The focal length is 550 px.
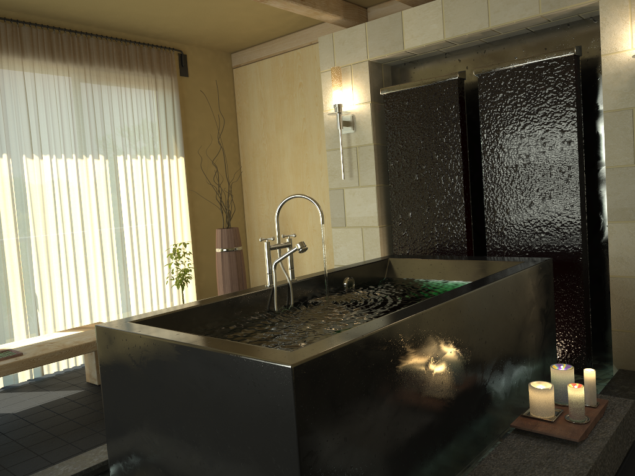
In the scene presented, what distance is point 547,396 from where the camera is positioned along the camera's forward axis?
2200mm

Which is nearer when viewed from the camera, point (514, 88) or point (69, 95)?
point (514, 88)

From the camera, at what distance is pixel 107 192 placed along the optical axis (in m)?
4.43

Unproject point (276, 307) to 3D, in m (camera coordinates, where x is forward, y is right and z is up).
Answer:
(2.75, -0.21, -0.39)

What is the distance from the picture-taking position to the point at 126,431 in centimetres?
208

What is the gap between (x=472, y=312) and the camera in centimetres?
230

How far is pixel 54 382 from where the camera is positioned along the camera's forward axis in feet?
12.8

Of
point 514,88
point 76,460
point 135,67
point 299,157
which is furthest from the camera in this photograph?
point 299,157

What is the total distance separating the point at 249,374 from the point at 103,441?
67.3 inches

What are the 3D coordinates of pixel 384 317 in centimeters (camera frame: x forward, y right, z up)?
(194, 23, -31)

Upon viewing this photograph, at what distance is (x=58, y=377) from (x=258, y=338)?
98.9 inches

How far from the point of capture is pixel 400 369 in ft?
6.15

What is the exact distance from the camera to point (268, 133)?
525 centimetres

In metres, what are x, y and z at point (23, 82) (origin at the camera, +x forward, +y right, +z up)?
(3.95, -2.11, 1.06)

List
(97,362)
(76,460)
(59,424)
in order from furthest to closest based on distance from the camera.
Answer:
(97,362)
(59,424)
(76,460)

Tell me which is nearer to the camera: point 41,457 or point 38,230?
point 41,457

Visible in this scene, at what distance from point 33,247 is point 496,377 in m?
3.30

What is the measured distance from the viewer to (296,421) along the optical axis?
1.48 metres

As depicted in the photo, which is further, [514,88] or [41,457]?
[514,88]

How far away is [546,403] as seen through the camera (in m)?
2.20

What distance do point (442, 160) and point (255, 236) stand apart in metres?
2.35

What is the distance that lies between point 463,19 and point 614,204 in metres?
1.49

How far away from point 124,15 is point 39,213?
1622 mm
